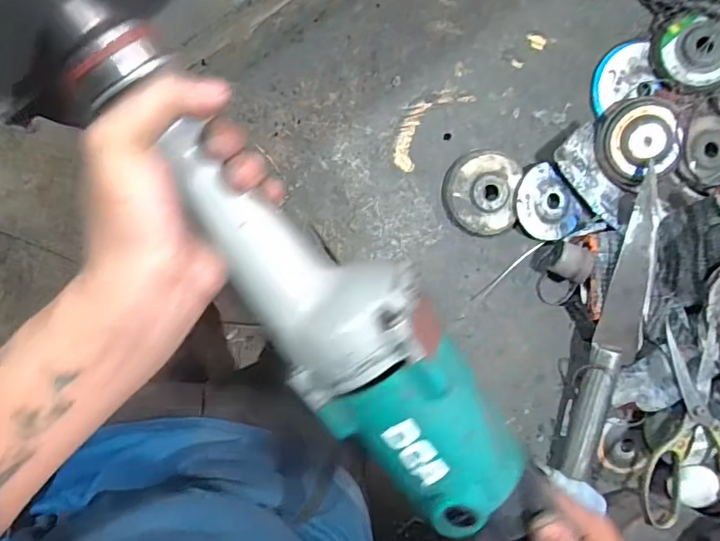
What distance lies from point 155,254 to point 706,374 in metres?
0.518

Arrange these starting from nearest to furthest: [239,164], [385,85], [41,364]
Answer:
[41,364]
[239,164]
[385,85]

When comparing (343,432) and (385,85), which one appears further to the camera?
(385,85)

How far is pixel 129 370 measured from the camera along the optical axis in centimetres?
25.1

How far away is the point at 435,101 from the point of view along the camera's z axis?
1.654 ft

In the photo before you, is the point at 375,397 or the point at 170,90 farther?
the point at 375,397

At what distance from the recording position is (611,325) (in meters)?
0.519

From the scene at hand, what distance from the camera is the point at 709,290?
1.609ft

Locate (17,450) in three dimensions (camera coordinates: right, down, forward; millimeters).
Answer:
(-151, 79, 231)

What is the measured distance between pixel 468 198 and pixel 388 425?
0.277 m

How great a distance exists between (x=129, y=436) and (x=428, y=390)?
31.0 cm

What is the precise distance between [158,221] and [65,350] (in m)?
0.069

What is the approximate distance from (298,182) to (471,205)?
168mm

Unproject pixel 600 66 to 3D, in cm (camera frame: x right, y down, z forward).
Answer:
(23.6, -20.0, 51.5)

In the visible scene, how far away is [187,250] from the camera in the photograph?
253 mm

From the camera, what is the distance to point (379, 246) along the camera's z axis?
1.697 ft

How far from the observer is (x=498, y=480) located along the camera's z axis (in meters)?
0.314

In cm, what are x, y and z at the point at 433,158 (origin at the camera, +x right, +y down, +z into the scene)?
(7.1, -10.9, 51.0)

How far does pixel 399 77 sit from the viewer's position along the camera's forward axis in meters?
0.497

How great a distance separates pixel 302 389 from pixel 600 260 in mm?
359

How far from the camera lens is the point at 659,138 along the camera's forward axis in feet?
1.631

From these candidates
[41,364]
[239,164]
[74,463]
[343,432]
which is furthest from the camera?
[74,463]
